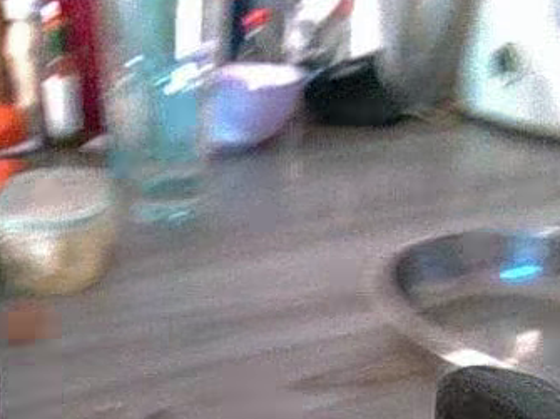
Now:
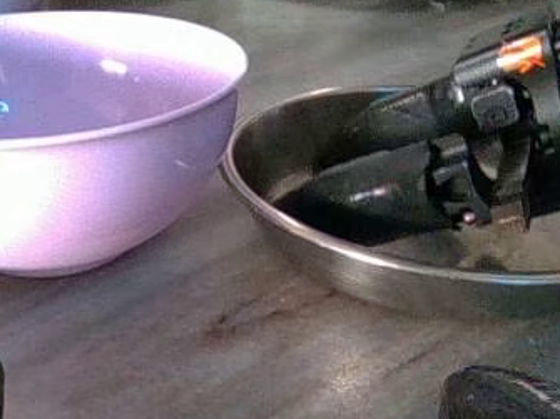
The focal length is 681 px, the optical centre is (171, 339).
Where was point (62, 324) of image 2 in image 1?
[208, 357]
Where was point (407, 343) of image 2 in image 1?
hidden
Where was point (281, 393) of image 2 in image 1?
out of view
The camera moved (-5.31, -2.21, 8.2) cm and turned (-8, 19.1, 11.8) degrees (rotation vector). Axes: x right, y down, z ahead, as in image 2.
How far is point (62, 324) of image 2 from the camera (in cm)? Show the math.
In image 1: (208, 357)
Lens distortion: small
With the camera's turn undone = (208, 357) rotated by (8, -19.1, -11.8) degrees = (-30, 276)
Shift in x = -30 - 62 = -92 px
Pixels from centre = -30 - 171 = -201 px
Depth = (focal length * move right - pixels from centre * move ahead) / shift = (681 * (-5.31) - (-201) * 8.2) / (-92) = (-3616.11 - (-1648.2)) / (-92) = -1967.91 / (-92) = 21.4 cm
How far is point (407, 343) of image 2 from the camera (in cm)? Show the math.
In image 1: hidden, so can't triangulate
Depth ≈ 20.0 cm
